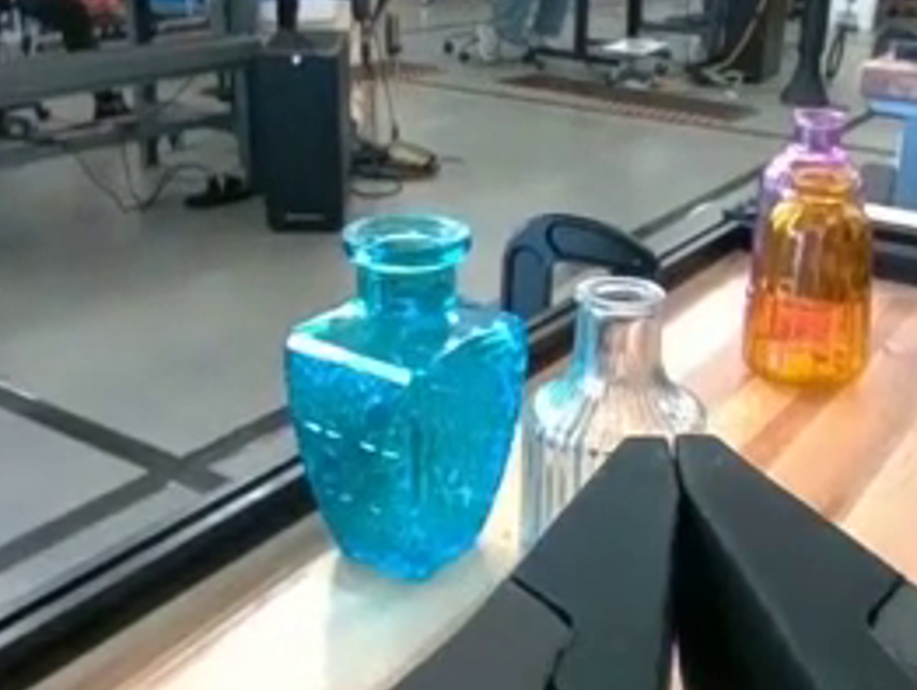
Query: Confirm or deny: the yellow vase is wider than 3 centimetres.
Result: yes
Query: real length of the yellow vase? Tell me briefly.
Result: Around 11.1 centimetres, longest side.
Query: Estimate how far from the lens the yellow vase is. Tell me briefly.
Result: 59.0 centimetres from the camera.
